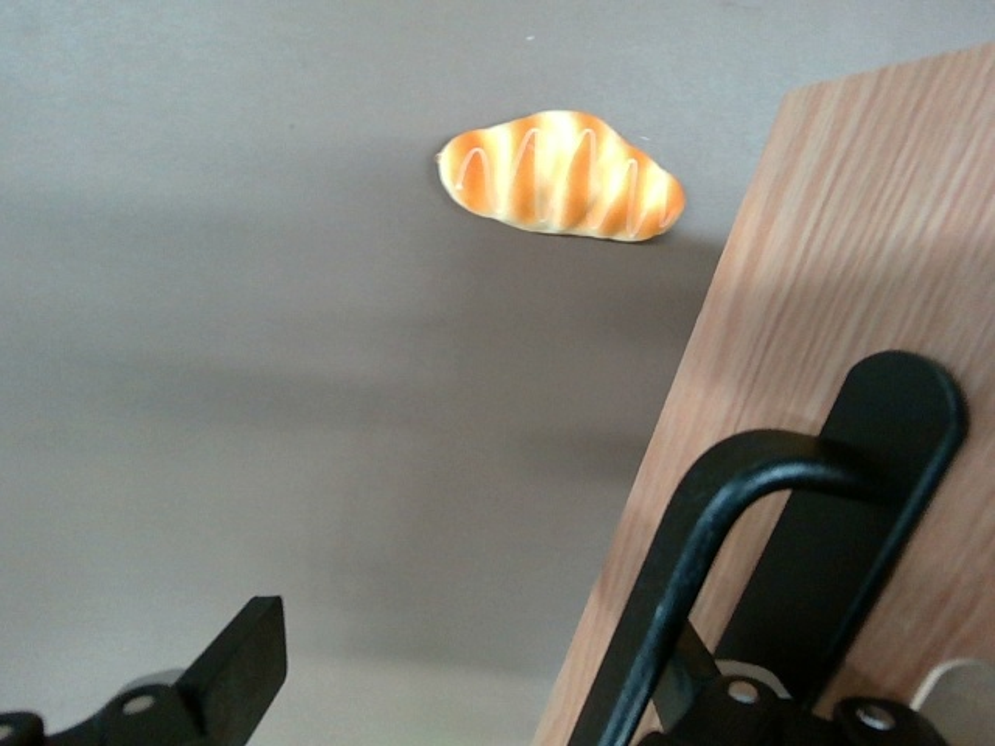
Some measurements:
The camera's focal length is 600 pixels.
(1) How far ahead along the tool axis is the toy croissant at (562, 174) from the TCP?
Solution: around 166 mm
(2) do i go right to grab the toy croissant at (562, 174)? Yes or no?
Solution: yes
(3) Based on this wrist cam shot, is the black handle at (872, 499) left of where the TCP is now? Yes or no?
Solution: no
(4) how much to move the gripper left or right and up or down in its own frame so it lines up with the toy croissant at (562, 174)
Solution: 43 mm to the right; 132 mm up
